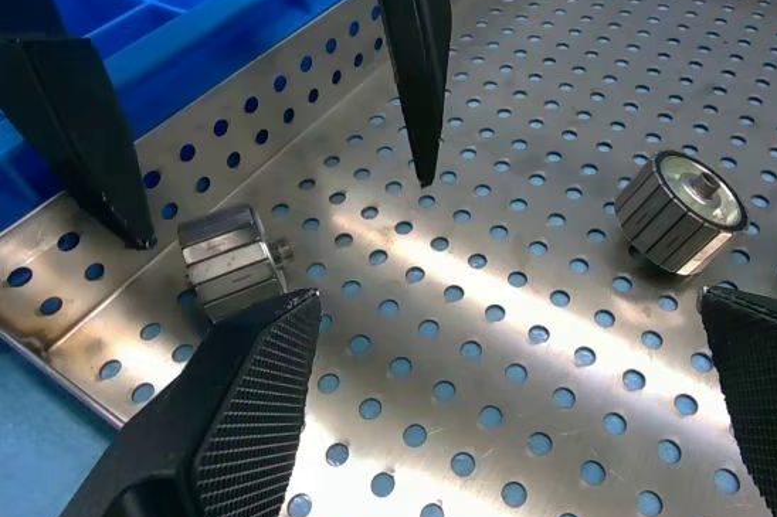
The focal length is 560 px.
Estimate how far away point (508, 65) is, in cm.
27.3
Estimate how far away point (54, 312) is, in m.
0.168
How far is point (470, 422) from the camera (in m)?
0.158
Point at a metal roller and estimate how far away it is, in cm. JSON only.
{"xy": [678, 210], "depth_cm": 16.7}
